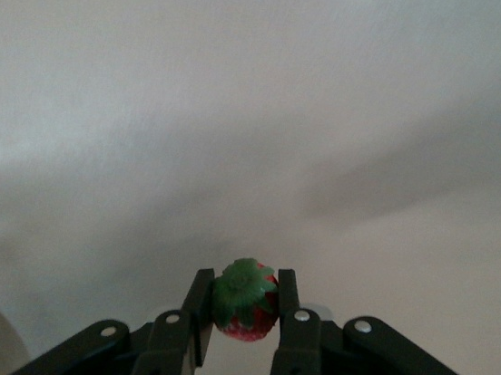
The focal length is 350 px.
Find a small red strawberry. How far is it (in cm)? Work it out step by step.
Location: (245, 302)
Opposite edges: (245, 258), (245, 341)
Apparent span = 341 − 258 = 83 px
Physical span ≈ 3.3 cm
Distance from the camera = focal length × physical span ÷ apparent span = 350 × 3.3 ÷ 83 = 13.9 cm
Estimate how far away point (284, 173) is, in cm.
23.4
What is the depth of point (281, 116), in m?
0.224
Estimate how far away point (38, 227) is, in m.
0.266
